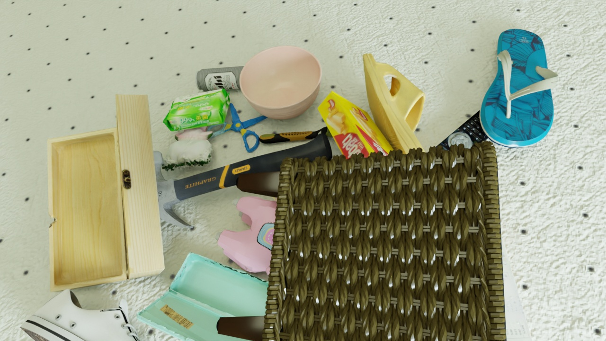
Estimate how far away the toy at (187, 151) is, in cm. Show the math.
Opposite edges: (168, 149), (212, 149)
Real size parallel to the image plane ≈ 7.9 cm
Apparent size = 212 − 168 = 44 px
Focal length ≈ 430 px
Distance from the camera = focal length × real size ÷ apparent size = 430 × 7.9 ÷ 44 = 77.2 cm
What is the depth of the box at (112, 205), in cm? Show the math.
Opposite edges: (117, 94), (135, 277)
Real size parallel to the image plane ≈ 28.0 cm
Apparent size = √((135 − 117)² + (277 − 94)²) = 184 px
Distance from the camera = focal length × real size ÷ apparent size = 430 × 28.0 ÷ 184 = 65.4 cm
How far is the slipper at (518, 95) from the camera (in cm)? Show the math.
Opposite edges: (536, 34), (506, 146)
Real size parallel to the image plane ≈ 19.8 cm
Apparent size = √((536 − 506)² + (146 − 34)²) = 116 px
Distance from the camera = focal length × real size ÷ apparent size = 430 × 19.8 ÷ 116 = 73.4 cm
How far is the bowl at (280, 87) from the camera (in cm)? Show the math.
Opposite edges: (240, 82), (320, 82)
Real size parallel to the image plane ≈ 14.9 cm
Apparent size = 320 − 240 = 80 px
Distance from the camera = focal length × real size ÷ apparent size = 430 × 14.9 ÷ 80 = 80.1 cm
